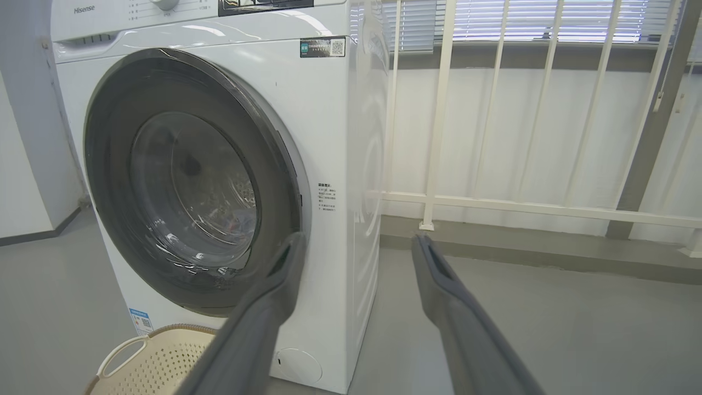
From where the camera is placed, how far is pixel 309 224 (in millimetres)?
442

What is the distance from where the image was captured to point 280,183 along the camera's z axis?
0.396 metres

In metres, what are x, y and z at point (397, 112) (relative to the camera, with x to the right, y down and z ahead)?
(0.195, -0.354, 1.135)

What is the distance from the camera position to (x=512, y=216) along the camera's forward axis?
122.9cm

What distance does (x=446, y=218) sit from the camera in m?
1.287

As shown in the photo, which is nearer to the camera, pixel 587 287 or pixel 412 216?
pixel 587 287

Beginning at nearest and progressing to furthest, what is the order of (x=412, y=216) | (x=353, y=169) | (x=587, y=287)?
(x=353, y=169) → (x=587, y=287) → (x=412, y=216)

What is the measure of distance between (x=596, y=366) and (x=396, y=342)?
0.500 meters

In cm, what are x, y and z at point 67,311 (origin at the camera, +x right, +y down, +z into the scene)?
(-90.0, 36.3, 79.6)

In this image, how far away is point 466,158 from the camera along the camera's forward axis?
115.8 cm

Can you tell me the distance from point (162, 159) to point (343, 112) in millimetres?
415

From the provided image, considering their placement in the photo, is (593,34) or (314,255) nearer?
(314,255)

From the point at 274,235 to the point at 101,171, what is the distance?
15.09 inches

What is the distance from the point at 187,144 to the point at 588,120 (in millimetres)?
1350

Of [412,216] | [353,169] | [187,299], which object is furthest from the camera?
[412,216]

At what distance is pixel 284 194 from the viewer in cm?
39.9

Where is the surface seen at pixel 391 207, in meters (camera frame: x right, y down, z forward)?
(0.194, 0.052, 1.294)

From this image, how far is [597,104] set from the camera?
100.7 centimetres

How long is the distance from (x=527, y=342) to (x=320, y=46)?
88.0 cm

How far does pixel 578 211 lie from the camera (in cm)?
107.8

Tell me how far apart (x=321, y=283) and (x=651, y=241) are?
150.0 cm

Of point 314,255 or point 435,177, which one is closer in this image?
point 314,255

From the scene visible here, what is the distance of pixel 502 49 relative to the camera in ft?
3.373
